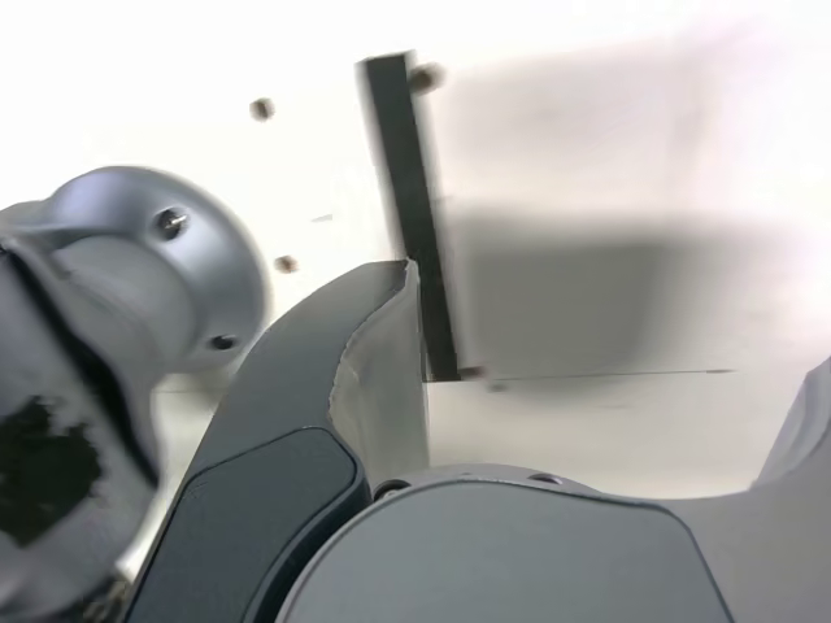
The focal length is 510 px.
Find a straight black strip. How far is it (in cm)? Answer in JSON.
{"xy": [384, 72], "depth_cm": 18.1}
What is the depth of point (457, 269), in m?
0.220
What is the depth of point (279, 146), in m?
0.201
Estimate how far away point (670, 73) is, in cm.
16.9
